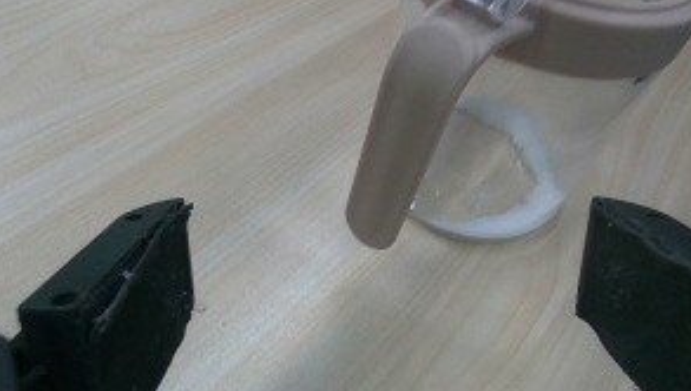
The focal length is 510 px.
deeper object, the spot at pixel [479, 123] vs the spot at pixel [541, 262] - The spot at pixel [541, 262].
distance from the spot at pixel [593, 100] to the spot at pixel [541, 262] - 69 mm.
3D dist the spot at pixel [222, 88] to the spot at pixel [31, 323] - 165 mm.
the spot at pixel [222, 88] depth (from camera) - 217 mm.
